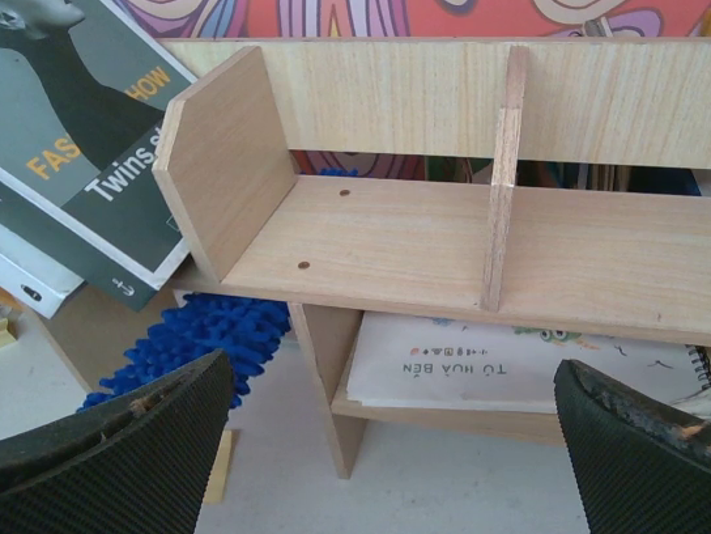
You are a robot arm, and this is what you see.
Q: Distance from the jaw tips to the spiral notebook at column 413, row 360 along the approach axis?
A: About 0.163 metres
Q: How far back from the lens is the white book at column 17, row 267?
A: About 0.303 metres
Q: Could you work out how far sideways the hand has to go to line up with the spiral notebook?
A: 0.013 metres right
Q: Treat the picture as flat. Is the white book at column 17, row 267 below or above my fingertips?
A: Above
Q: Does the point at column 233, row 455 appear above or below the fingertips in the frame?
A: Below
